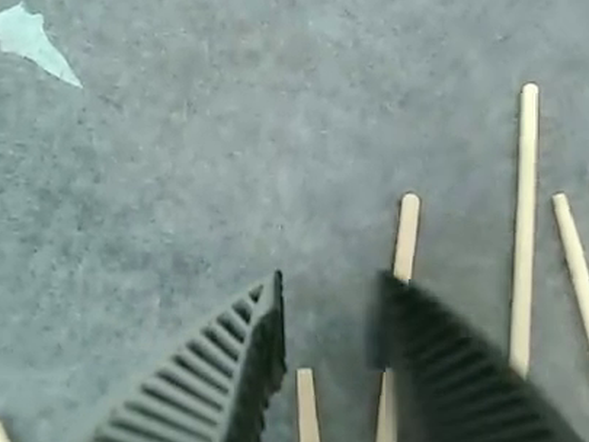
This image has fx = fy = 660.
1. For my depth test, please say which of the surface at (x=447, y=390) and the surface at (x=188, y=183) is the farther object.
the surface at (x=188, y=183)
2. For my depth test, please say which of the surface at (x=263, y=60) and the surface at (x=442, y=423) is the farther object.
the surface at (x=263, y=60)
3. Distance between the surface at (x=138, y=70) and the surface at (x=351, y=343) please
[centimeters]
about 9.4 centimetres
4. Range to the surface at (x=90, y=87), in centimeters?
about 17.6 centimetres
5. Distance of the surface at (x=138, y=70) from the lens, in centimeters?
about 17.9 centimetres
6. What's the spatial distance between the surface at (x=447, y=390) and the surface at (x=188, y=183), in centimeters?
about 10.3 centimetres
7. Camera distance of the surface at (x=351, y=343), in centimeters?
about 18.1 centimetres
